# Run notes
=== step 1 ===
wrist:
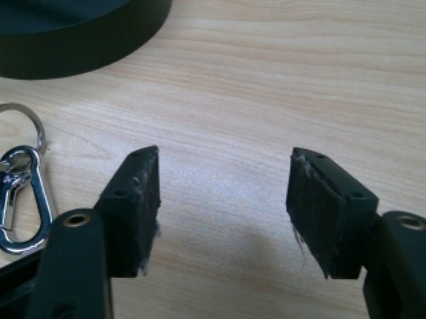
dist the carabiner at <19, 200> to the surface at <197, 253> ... 8.2 cm
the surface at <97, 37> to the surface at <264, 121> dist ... 9.7 cm
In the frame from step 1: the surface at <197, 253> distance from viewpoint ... 11.8 cm
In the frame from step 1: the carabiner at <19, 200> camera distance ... 12.3 cm
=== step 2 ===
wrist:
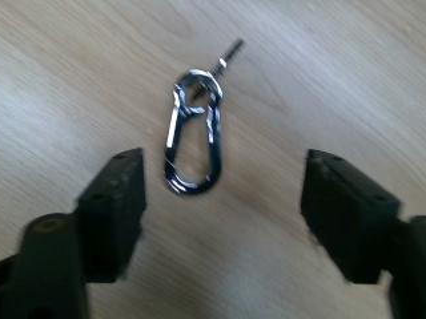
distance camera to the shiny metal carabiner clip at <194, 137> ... 12.0 cm
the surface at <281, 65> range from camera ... 12.1 cm
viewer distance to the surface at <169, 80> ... 11.6 cm
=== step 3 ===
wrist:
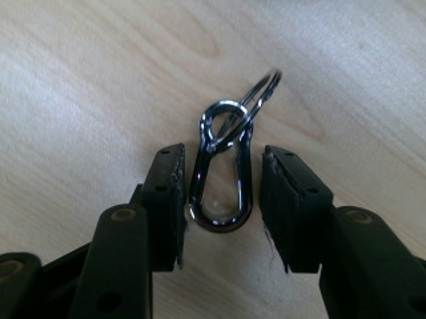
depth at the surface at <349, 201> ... 11.5 cm
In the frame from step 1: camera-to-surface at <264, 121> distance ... 15.4 cm
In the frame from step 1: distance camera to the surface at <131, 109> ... 15.1 cm
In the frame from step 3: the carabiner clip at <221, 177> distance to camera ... 9.5 cm
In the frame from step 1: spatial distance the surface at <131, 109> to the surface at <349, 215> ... 11.8 cm
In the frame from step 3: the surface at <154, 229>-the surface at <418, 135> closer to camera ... the surface at <154, 229>
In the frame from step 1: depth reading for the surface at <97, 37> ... 14.7 cm
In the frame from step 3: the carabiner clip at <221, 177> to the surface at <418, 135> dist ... 7.7 cm
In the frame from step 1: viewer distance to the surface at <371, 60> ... 18.1 cm
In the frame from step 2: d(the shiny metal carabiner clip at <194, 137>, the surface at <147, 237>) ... 4.7 cm
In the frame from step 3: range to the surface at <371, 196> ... 11.5 cm
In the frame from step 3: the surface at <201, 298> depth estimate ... 12.1 cm
